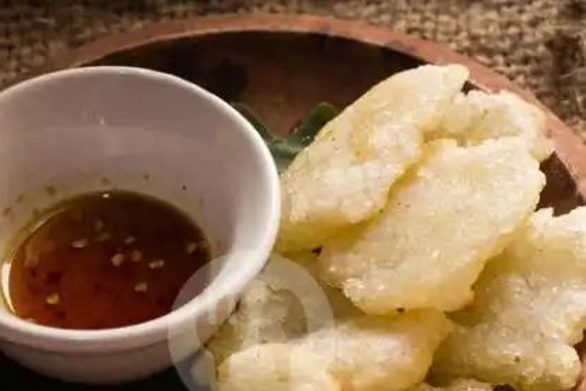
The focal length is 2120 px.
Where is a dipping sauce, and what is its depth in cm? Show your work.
Pixel: (103, 262)
Edge pixels: (2, 284), (205, 239)
Span in pixels = sqrt((205 - 2)^2 + (284 - 239)^2) = 208 px
Real span ≈ 5.0 cm
Distance from the camera = focal length * real span / span in pixels = 2120 * 5.0 / 208 = 51.0 cm
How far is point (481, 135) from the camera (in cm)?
49.2
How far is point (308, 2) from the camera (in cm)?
60.2
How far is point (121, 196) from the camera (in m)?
0.517
